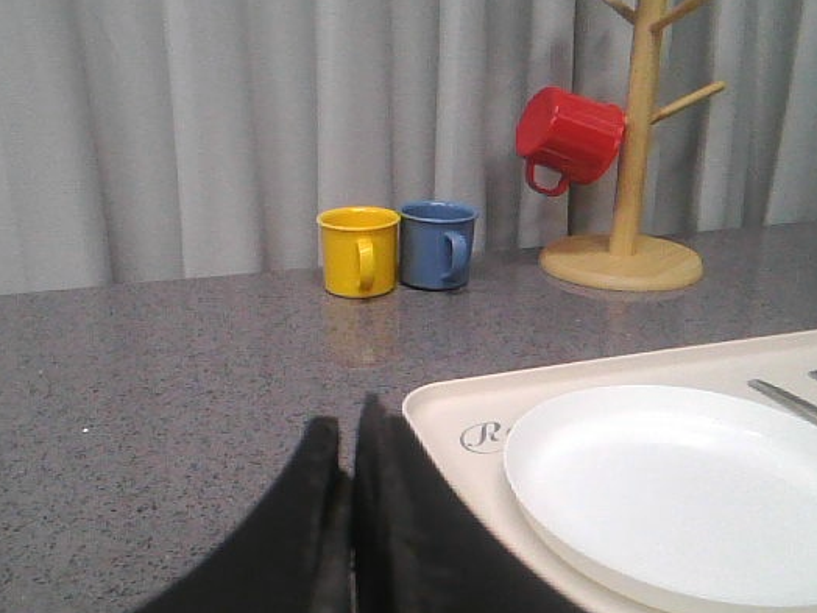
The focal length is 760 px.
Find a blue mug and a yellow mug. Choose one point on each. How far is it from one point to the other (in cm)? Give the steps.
Blue mug: pixel (438, 228), depth ≈ 68.5 cm
Yellow mug: pixel (357, 233), depth ≈ 66.5 cm
Offset across the image ≈ 7.3 cm
Depth offset = 68.5 - 66.5 = 2.0 cm
Distance = √(offset across the image² + depth offset²) = √(7.3² + 2.0²) = 7.6 cm
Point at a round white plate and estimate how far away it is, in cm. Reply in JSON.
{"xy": [708, 506], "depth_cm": 39.2}
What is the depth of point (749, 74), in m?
0.835
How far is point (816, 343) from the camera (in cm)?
56.8
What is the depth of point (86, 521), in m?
0.396
